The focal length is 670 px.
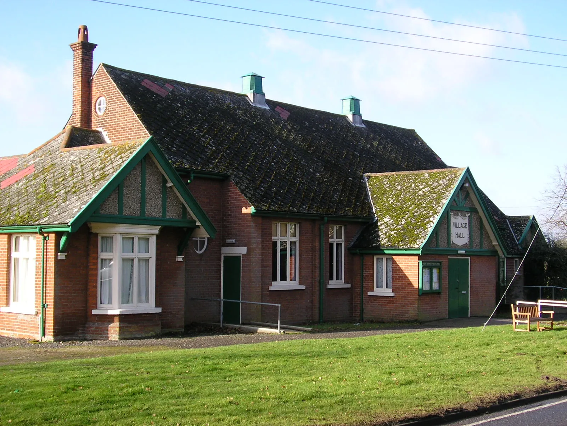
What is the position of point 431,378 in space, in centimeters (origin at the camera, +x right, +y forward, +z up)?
(254, 1159, -285)

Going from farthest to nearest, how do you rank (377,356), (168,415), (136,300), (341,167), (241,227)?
(341,167)
(241,227)
(136,300)
(377,356)
(168,415)

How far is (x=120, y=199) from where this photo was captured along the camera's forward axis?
16750mm

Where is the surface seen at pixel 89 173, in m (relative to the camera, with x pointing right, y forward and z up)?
(-5.08, 17.61, 1.03)

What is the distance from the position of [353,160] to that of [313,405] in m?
20.0

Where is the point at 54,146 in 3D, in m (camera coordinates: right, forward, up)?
(-7.18, 21.09, 2.07)

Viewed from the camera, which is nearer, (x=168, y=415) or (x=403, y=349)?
(x=168, y=415)

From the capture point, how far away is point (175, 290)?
1878cm

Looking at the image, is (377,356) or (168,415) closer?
(168,415)

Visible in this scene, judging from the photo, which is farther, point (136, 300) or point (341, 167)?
point (341, 167)

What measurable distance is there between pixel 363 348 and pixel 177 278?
6.28 m

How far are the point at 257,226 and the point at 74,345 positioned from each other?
7.35 m

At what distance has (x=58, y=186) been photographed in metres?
18.0

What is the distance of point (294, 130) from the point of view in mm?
27859

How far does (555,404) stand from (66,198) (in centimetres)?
1216

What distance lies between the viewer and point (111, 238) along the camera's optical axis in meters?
17.1

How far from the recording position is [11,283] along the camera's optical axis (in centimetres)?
1780

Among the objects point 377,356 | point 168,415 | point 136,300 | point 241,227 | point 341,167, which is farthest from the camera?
point 341,167

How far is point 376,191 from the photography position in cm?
2653

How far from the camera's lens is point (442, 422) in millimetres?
9289

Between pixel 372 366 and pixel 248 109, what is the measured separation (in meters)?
16.5

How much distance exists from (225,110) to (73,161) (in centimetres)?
801

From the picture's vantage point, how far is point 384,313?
23812mm
